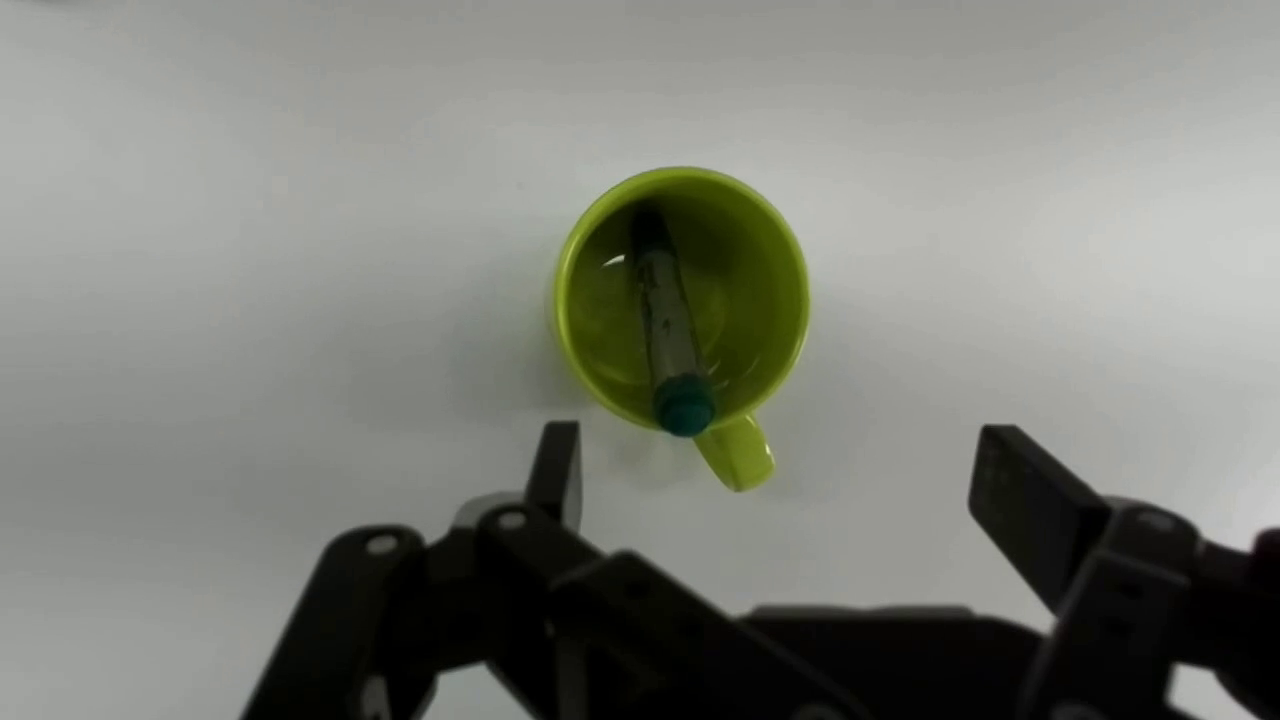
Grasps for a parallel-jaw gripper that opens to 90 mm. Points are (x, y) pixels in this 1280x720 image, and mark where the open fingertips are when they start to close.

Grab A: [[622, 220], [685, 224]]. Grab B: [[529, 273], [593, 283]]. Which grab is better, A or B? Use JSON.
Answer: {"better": "B", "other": "too_narrow"}

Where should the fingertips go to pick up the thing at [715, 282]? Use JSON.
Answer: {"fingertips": [[531, 241], [604, 282]]}

